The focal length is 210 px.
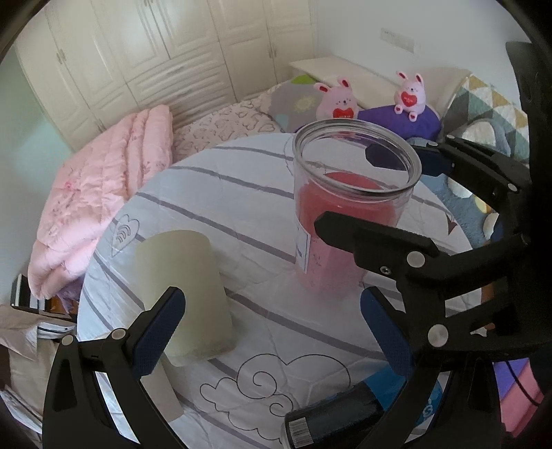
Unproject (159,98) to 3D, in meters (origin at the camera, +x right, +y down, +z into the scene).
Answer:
(-0.900, -1.036, 1.315)

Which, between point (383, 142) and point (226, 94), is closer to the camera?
point (383, 142)

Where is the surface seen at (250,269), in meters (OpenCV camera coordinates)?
(-0.020, 0.042, 0.208)

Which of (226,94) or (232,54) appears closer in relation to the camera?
(232,54)

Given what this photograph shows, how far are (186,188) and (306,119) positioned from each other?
2.472 ft

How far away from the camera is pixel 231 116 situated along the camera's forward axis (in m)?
1.173

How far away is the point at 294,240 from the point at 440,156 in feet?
0.516

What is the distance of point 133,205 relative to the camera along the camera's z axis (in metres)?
0.286

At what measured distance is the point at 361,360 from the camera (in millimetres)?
147

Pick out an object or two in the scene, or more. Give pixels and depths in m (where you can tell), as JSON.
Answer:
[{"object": "round table", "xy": [214, 193], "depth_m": 0.268}, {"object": "pale green cup", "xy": [186, 289]}, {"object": "clear plastic cup", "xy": [349, 211]}, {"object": "pink quilt", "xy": [100, 200], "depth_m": 0.610}, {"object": "dark blue bottle", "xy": [341, 417]}]

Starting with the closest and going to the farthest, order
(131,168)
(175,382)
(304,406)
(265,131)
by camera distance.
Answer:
(304,406)
(175,382)
(131,168)
(265,131)

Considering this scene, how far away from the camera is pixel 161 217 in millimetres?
262

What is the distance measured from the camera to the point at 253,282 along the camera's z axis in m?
0.201

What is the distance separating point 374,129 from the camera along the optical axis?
10.1cm

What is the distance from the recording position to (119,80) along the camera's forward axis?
1.026 m

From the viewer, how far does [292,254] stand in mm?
210

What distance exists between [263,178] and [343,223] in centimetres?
19.9

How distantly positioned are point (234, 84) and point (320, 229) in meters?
1.844
